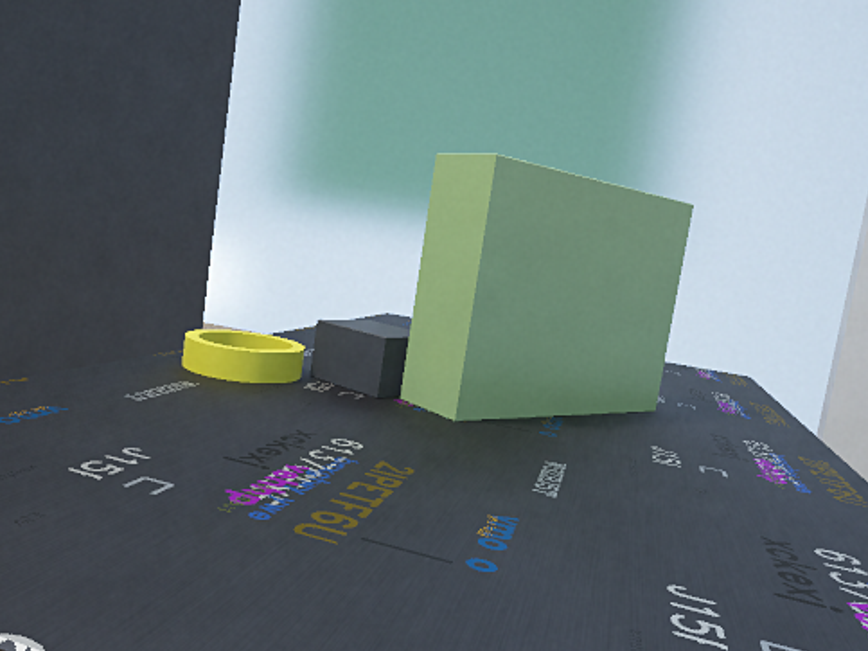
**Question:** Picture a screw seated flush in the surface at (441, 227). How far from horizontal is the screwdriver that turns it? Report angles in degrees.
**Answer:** about 0°

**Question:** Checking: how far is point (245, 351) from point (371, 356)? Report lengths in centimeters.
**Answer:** about 9.6 centimeters

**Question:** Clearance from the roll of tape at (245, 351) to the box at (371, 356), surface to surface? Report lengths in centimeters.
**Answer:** about 0.7 centimeters

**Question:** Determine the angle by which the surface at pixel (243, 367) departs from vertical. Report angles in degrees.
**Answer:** about 0°

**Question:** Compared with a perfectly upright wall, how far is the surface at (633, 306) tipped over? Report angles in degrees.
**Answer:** about 0°

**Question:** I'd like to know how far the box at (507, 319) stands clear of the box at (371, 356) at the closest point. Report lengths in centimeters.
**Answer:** about 0.7 centimeters

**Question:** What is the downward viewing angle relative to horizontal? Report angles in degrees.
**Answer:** about 6°

